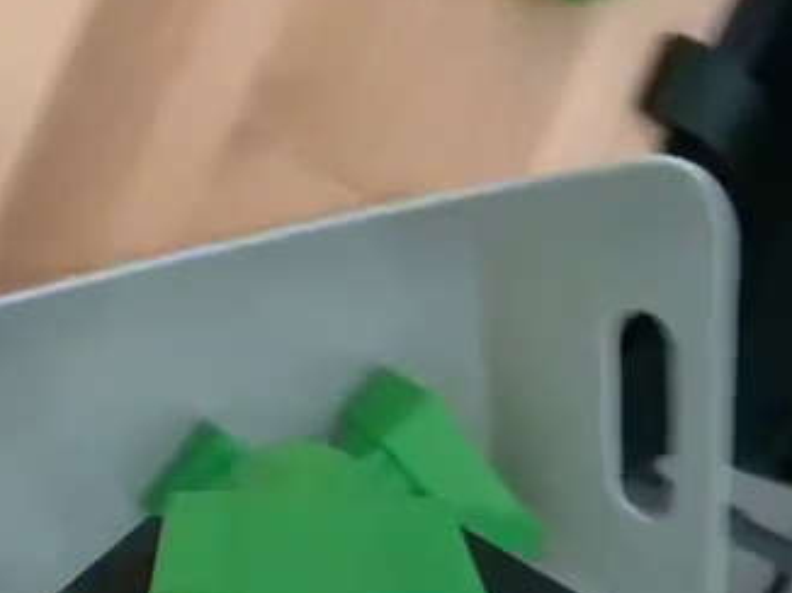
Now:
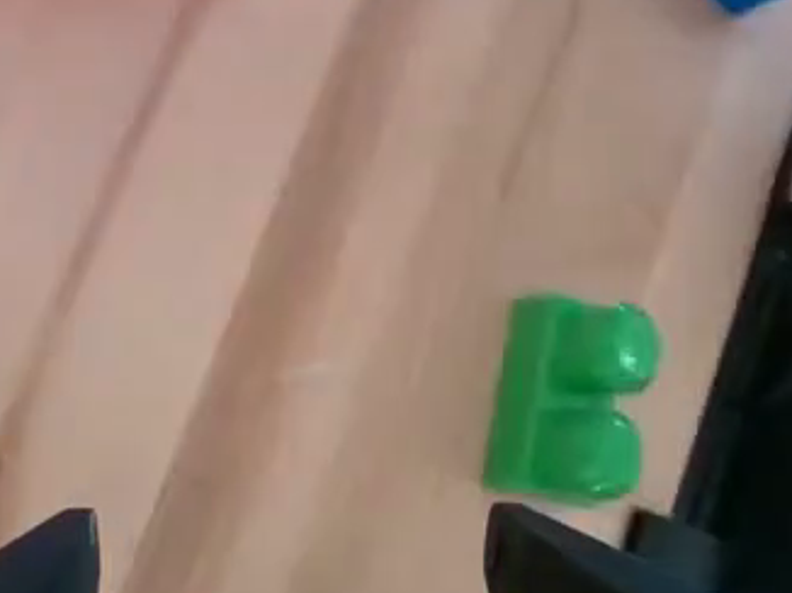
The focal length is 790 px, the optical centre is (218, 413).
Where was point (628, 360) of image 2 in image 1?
out of view
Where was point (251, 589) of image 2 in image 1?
[232, 24]
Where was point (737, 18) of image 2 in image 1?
out of view
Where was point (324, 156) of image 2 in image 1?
out of view
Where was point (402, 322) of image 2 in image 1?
out of view
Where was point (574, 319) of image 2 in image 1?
out of view
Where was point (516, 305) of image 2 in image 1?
out of view
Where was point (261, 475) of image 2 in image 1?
out of view
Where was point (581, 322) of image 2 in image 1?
out of view
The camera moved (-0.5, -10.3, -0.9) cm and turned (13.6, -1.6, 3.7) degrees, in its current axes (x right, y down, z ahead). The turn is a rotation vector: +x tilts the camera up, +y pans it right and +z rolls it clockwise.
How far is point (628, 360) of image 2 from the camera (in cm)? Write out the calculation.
Match in image 1: out of view, so can't triangulate
Depth ≈ 24.1 cm
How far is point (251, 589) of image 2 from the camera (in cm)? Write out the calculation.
Match in image 1: (232, 24)
Lens distortion: small
With the camera's turn undone = (232, 24) rotated by (-13.6, 1.6, -3.7) degrees = (235, 235)
Shift in y = 235 - 589 = -354 px
Pixels from centre = 235 - 413 = -178 px
Depth = (focal length * move down - pixels from centre * move ahead) / shift = (790 * (-10.3) - (-178) * (-0.9)) / (-354) = (-8137 - 160.2) / (-354) = -8297.2 / (-354) = 23.4 cm
